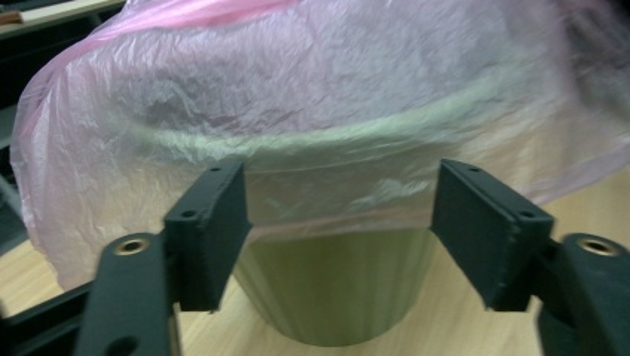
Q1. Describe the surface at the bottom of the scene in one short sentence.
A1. It is a light tan surface that looks like wood.

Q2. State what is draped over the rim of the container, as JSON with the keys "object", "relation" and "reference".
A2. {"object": "pink plastic bag", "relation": "draped over", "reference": "rim of the container"}

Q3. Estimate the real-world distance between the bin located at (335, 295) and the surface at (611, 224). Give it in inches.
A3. They're about 11.4 inches apart.

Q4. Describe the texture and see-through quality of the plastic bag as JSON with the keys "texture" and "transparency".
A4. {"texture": "wrinkled", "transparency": "translucent"}

